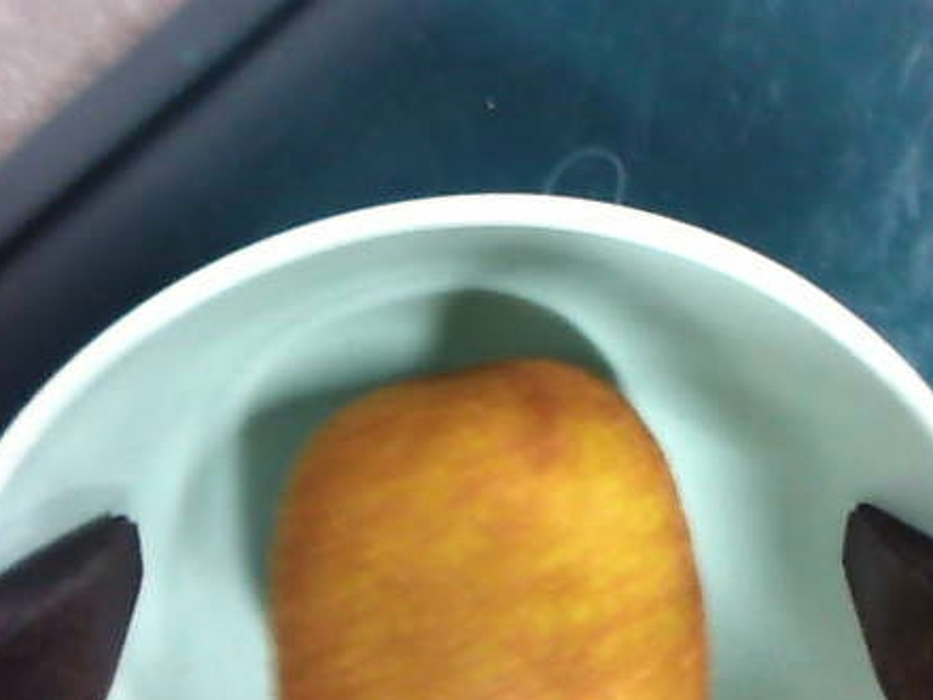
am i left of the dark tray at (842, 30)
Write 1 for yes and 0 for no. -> 1
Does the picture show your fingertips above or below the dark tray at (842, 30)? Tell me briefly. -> In the picture, the fingertips are below the dark tray at (842, 30).
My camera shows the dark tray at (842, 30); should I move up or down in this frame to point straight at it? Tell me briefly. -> The answer is up.
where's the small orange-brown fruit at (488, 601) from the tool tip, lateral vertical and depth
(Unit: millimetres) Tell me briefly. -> 2mm left, 1mm down and 12mm back to get there.
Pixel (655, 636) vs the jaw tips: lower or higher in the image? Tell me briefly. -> Pixel (655, 636) is lower in the image.
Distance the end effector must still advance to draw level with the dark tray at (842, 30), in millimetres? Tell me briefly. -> About 63mm, forward only.
